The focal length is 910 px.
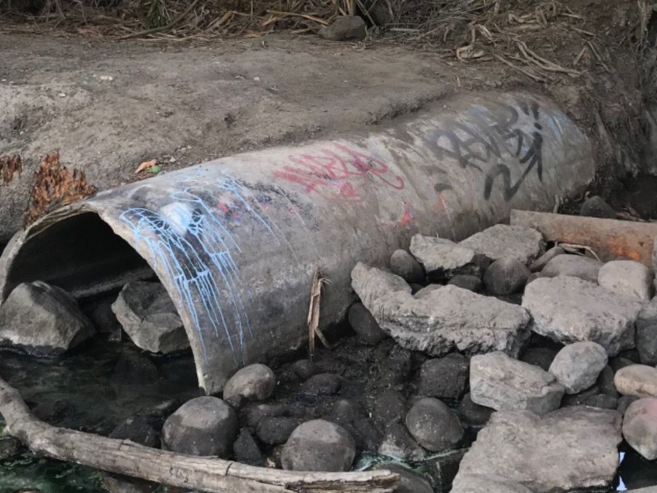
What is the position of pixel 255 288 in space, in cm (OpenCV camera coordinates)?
(-31, 18, 394)

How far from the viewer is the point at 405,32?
25.3 feet

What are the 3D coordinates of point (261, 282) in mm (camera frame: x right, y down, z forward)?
(-292, 154, 3969)

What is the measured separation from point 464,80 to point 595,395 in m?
3.10

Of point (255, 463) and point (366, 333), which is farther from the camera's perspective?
point (366, 333)

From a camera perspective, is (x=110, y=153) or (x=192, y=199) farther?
(x=110, y=153)

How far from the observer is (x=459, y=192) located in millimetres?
5071

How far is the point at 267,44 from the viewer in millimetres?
7063

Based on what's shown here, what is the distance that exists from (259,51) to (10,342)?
3172mm

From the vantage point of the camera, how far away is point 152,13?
7635 mm

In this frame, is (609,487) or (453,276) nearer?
(609,487)

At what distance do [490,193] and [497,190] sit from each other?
0.28ft

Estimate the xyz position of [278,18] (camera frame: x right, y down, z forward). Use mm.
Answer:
(-417, -1913, 7717)

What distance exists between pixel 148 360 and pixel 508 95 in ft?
10.3

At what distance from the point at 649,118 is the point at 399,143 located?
2886 millimetres

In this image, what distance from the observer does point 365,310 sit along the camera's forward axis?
4280 mm

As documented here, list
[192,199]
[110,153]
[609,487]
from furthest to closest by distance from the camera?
[110,153], [192,199], [609,487]

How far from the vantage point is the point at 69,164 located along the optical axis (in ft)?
16.6

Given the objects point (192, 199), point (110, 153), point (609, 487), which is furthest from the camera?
point (110, 153)

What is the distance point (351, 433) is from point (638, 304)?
1.47 meters

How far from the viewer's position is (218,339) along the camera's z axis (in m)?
3.78

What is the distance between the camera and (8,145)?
5320mm

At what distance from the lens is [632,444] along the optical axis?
3529 mm
